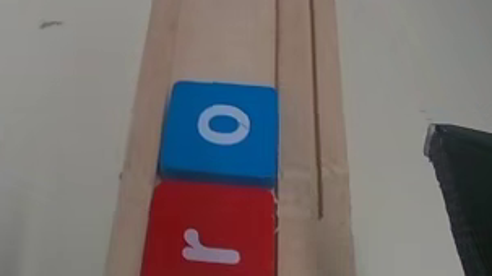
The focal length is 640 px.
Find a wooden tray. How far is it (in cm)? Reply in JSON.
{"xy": [242, 13], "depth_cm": 20.9}
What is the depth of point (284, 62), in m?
0.191
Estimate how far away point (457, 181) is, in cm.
9.5
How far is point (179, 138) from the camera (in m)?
0.171
